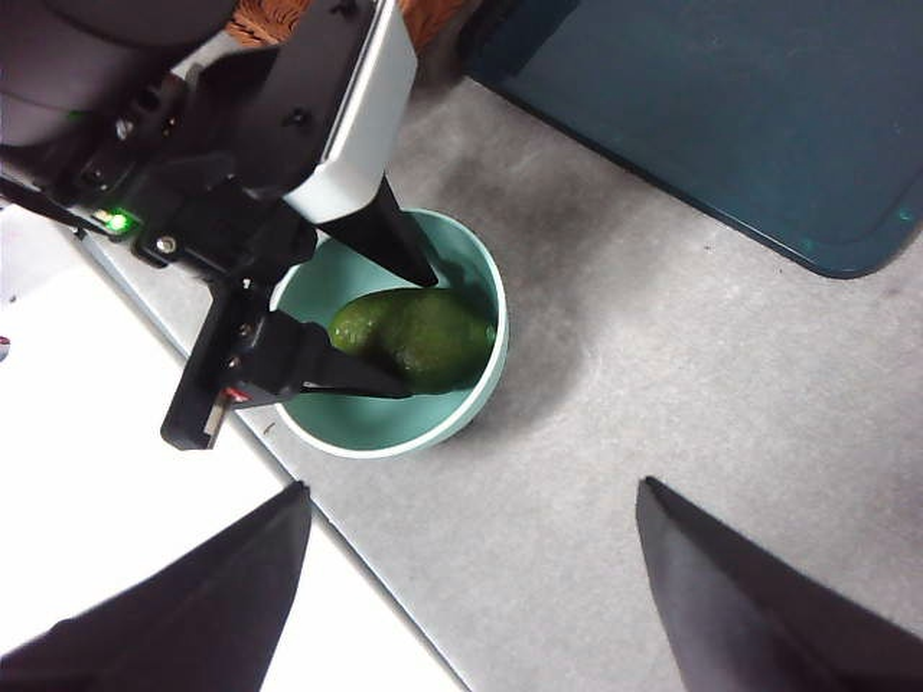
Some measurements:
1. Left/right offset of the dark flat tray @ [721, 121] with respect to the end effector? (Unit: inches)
right: 5 in
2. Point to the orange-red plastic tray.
not in frame
